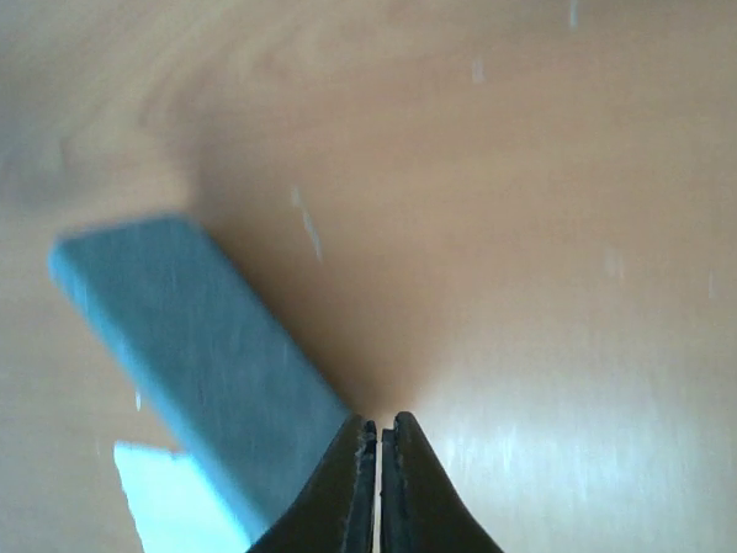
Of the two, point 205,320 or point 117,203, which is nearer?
point 205,320

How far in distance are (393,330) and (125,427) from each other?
269 millimetres

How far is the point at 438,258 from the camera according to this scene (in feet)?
0.66

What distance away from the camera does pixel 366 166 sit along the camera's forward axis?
0.684ft

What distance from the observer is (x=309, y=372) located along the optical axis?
0.23m

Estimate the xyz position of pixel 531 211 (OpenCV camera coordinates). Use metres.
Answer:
(0.061, -0.024, 0.178)

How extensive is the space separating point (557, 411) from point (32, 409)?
48.1 centimetres

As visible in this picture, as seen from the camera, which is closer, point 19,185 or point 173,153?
point 173,153

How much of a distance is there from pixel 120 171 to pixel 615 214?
0.910 ft

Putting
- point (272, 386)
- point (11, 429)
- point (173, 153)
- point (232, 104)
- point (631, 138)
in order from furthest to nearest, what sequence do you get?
point (11, 429) > point (173, 153) > point (232, 104) > point (272, 386) > point (631, 138)

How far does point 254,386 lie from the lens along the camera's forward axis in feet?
0.68

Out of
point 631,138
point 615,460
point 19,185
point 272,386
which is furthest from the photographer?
point 19,185

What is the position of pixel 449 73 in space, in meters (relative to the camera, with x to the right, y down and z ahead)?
(0.031, -0.077, 0.180)

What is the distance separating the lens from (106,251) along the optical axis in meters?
0.21

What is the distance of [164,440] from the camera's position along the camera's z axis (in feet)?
1.15

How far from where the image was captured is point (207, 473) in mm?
185

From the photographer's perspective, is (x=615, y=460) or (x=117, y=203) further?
(x=117, y=203)

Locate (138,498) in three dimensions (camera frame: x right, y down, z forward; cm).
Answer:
(-18.7, 18.1, 39.5)

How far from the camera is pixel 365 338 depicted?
0.765 ft

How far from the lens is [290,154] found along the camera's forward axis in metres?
0.23

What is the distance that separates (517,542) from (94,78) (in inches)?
13.45

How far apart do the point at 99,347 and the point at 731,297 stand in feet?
1.27

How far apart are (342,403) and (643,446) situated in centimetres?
13.7
